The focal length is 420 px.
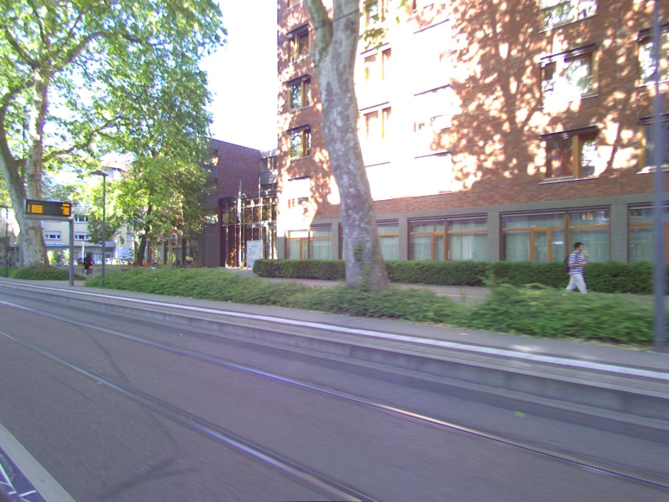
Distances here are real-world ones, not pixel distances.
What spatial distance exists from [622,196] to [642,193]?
0.57 metres

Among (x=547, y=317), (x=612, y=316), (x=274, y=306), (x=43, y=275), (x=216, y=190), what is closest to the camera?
(x=612, y=316)

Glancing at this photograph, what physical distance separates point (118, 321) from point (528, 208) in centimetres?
1552

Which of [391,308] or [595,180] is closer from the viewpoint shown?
[391,308]

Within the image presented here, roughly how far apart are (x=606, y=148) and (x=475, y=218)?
5428 mm

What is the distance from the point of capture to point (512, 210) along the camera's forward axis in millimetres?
17803

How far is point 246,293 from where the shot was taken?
10.9m

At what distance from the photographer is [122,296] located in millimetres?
13011

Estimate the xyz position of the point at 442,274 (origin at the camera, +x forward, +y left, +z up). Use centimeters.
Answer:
(1771, -452, -95)

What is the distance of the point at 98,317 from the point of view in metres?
10.3

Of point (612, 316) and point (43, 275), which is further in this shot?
point (43, 275)

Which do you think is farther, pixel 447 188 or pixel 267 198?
pixel 267 198

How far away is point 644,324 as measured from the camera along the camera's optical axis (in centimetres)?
567

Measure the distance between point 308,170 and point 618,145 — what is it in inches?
614

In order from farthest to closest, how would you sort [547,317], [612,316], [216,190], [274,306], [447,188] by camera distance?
[216,190] > [447,188] > [274,306] > [547,317] > [612,316]

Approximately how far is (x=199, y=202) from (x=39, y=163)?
18045 millimetres

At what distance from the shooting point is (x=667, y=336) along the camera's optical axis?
218 inches

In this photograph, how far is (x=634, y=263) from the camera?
14086mm

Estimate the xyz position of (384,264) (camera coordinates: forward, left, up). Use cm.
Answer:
(909, -109, -29)

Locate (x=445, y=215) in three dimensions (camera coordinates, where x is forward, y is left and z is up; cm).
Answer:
(1974, -519, 160)

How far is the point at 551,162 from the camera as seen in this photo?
57.1 ft

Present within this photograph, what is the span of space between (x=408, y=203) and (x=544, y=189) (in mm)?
6179

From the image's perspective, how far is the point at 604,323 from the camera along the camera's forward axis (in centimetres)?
596
